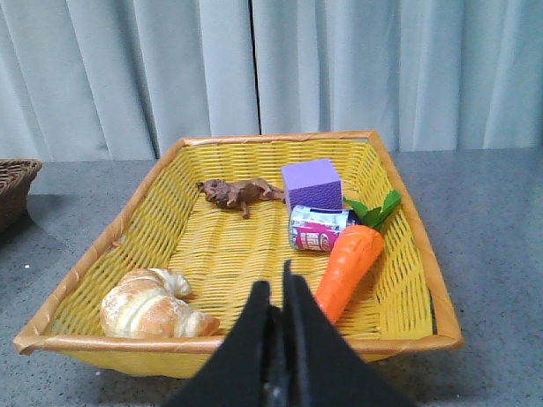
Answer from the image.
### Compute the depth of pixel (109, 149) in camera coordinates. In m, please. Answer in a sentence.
The range from the camera to pixel (109, 149) is 0.788 m.

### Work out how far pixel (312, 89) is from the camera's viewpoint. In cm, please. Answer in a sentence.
The camera sees pixel (312, 89) at a depth of 70.9 cm.

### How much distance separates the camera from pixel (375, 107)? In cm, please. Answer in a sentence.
From the lens, pixel (375, 107) is about 71.9 cm away.

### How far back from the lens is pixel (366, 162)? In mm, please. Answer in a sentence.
Looking through the camera, pixel (366, 162) is about 572 mm away.

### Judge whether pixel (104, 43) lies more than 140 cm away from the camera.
No

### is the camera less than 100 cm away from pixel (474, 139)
Yes

